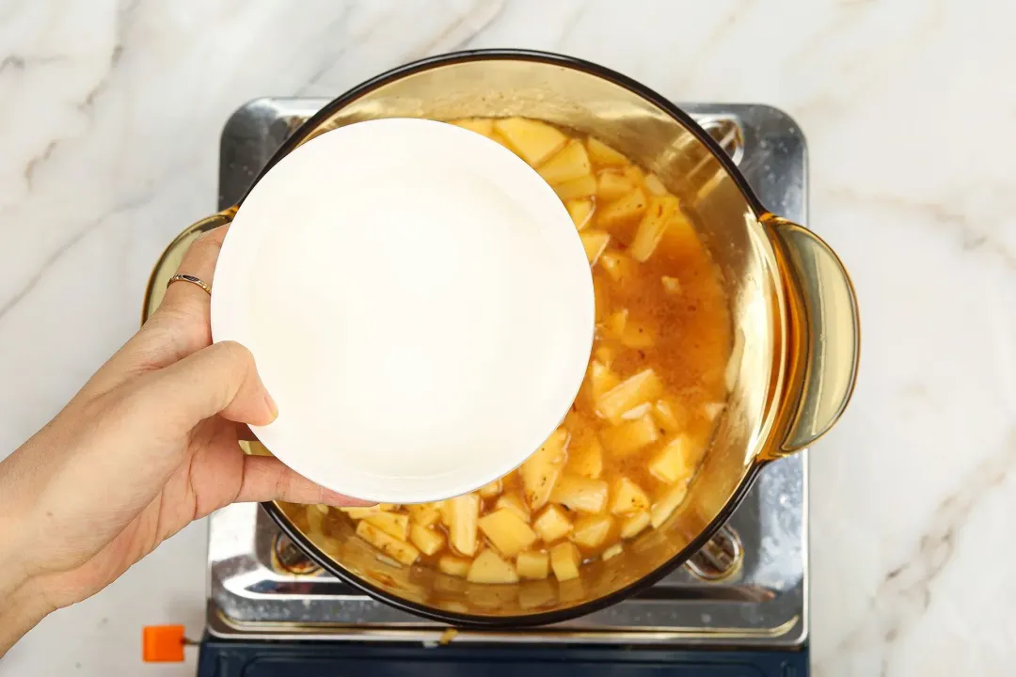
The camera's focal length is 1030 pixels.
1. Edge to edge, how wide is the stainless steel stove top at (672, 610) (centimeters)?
The stainless steel stove top at (672, 610) measures 28 cm across.
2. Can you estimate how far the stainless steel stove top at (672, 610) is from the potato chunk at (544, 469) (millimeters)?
As the crow flies, the potato chunk at (544, 469) to the stainless steel stove top at (672, 610) is 99 mm.
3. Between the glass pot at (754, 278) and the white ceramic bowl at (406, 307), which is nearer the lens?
Depth-wise, of the white ceramic bowl at (406, 307) and the glass pot at (754, 278), the nearer is the white ceramic bowl.
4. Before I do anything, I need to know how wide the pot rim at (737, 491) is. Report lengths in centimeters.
Edge to edge, the pot rim at (737, 491) spans 24 cm.
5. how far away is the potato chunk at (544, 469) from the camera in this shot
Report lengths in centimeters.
The z-distance from the camera to the potato chunk at (544, 469) is 45 cm.
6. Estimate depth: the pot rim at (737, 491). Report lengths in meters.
Along the camera's viewing axis, the pot rim at (737, 491) is 0.42 m out.
